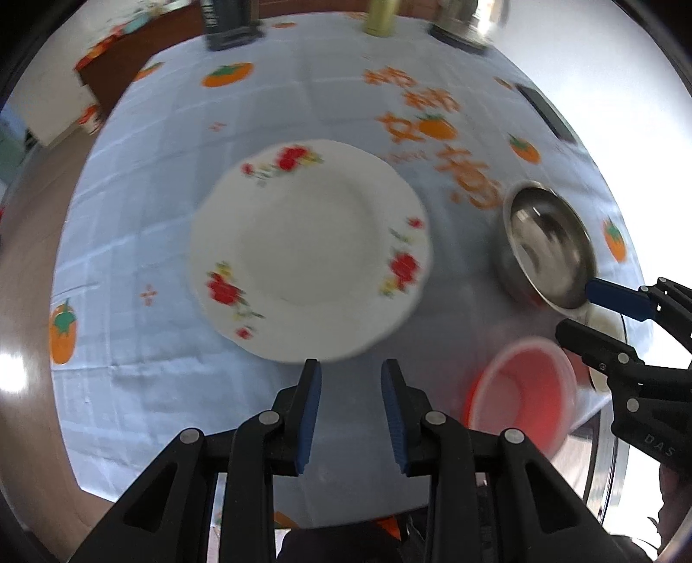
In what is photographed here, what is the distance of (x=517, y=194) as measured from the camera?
0.189 metres

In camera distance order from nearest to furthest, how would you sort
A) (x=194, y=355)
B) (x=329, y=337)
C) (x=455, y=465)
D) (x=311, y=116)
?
(x=455, y=465)
(x=329, y=337)
(x=194, y=355)
(x=311, y=116)

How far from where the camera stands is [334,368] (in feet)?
0.661

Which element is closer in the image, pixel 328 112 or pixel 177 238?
pixel 177 238

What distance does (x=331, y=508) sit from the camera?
17.4 cm

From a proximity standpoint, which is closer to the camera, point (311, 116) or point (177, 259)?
point (177, 259)

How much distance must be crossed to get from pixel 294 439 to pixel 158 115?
0.474 meters

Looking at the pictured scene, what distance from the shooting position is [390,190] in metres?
0.198

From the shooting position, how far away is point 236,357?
0.649ft

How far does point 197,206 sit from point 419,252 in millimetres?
216

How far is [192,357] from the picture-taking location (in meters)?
0.195

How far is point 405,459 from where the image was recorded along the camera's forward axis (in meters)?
0.064

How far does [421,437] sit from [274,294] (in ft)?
0.501

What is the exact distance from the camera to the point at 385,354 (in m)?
0.207

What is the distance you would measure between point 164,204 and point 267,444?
27.8cm

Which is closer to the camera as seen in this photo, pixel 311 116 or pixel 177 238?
pixel 177 238

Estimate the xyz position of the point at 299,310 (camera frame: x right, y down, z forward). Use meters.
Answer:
(-0.036, 0.009, 0.191)

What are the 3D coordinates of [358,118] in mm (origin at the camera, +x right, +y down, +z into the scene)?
(12, -214, 265)

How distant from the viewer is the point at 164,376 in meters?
0.188

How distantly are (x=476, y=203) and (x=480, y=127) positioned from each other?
150 millimetres

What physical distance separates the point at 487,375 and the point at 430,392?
2.19 inches

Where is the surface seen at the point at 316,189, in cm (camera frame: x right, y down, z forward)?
(-2.8, -9.2, 21.3)

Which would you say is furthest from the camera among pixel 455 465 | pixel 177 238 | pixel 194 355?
pixel 177 238
